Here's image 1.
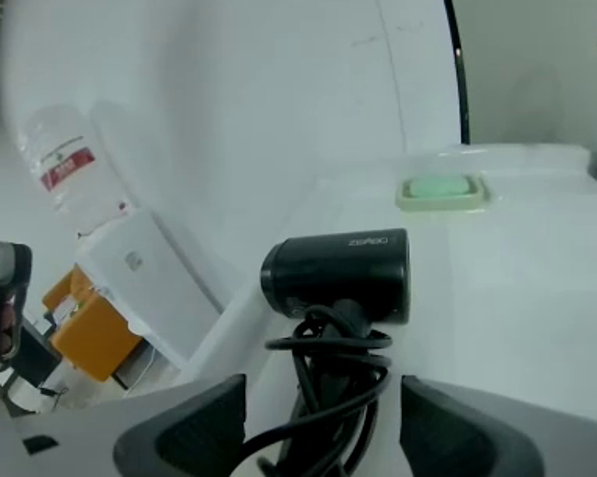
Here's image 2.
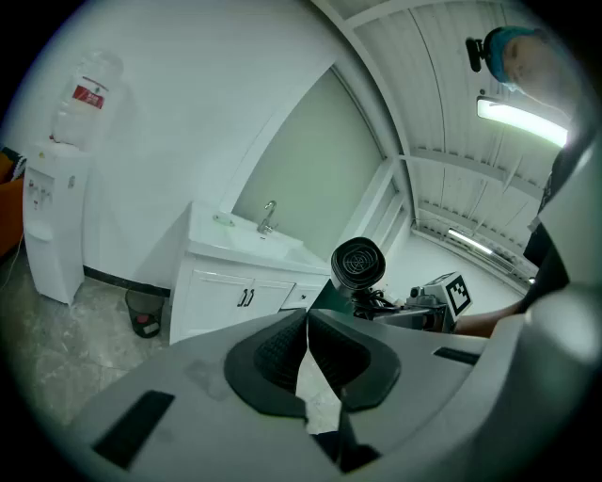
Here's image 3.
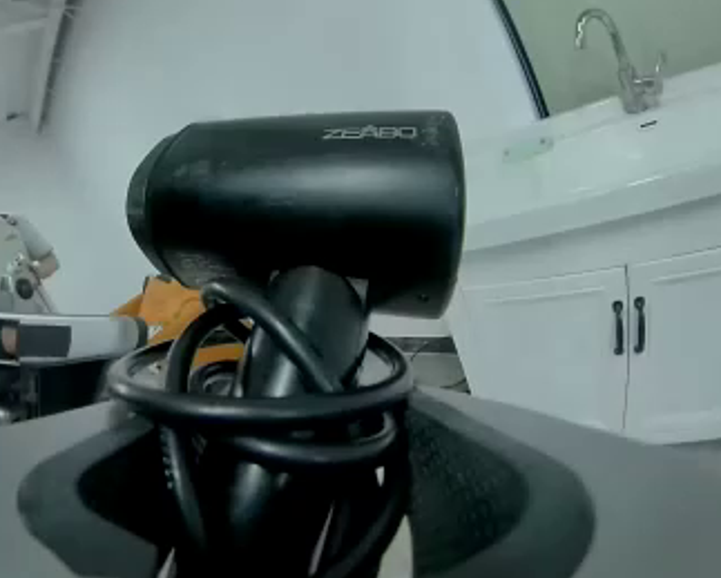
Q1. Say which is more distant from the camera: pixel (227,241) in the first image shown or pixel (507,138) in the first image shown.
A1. pixel (227,241) in the first image shown

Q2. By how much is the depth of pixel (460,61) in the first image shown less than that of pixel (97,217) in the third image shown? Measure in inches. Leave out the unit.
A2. 99.0

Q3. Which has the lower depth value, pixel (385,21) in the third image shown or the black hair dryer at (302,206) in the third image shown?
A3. black hair dryer at (302,206) in the third image shown

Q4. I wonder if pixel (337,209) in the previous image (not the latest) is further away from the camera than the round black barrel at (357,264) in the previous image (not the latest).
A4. Yes

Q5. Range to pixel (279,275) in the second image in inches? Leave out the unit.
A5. 29.7

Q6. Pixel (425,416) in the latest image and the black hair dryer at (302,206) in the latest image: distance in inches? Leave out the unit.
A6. 2.8

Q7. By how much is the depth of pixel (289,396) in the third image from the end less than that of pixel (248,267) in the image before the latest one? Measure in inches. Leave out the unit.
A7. 17.6

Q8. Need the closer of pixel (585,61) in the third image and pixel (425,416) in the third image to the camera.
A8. pixel (425,416) in the third image

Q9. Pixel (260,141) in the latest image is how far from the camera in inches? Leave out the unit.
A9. 4.1

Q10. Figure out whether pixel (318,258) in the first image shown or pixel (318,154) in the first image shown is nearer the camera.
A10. pixel (318,258) in the first image shown

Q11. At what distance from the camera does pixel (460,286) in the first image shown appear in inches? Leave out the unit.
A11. 8.1

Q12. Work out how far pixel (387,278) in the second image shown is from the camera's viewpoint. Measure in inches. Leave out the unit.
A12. 143.0

